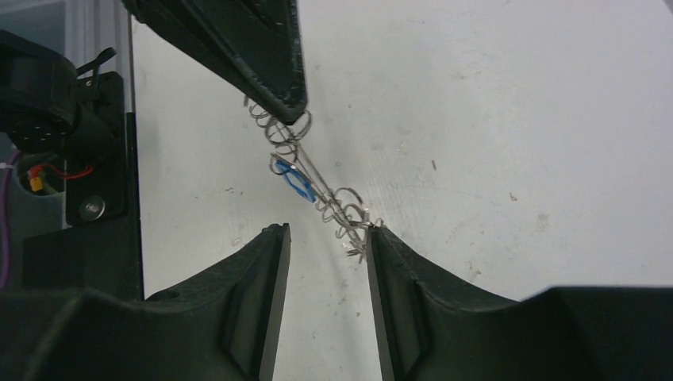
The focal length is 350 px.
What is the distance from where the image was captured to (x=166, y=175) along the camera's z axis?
0.414 meters

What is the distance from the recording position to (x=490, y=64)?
1.413 ft

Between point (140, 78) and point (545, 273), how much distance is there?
54.3 cm

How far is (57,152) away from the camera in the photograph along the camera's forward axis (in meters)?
0.375

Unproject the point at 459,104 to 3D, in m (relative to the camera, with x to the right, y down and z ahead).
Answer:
(0.152, -0.104, 0.417)

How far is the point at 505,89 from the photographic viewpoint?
419 mm

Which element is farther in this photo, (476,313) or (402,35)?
(402,35)

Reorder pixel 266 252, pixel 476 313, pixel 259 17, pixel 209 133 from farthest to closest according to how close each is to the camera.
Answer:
pixel 209 133
pixel 259 17
pixel 266 252
pixel 476 313

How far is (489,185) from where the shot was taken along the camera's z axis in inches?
15.17

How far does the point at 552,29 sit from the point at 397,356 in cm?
51.1

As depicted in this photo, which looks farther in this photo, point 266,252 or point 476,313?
point 266,252

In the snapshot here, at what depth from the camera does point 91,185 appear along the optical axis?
15.95 inches

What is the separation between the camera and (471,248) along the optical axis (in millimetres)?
366

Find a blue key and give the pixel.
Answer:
(294, 181)

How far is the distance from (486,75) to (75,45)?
0.557 metres

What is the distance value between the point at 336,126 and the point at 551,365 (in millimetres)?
399

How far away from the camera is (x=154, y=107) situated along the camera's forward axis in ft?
1.452

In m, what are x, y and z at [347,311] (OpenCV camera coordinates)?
(0.014, 0.125, 0.355)
